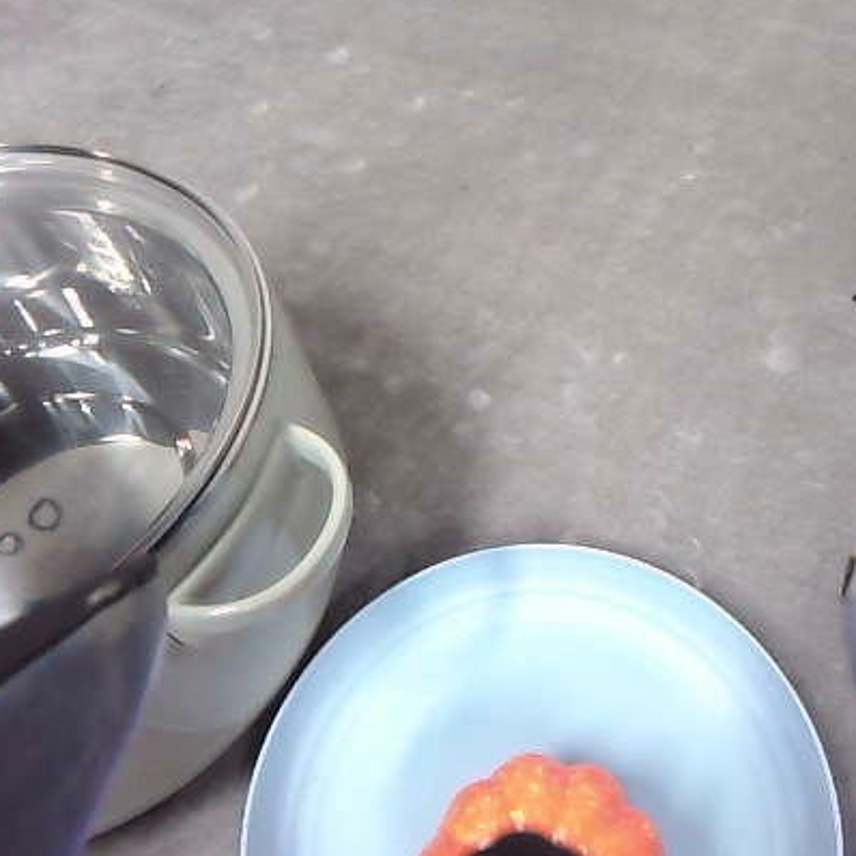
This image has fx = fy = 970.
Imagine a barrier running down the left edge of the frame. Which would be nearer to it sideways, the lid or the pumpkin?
The lid.

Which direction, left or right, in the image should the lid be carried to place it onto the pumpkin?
Right.

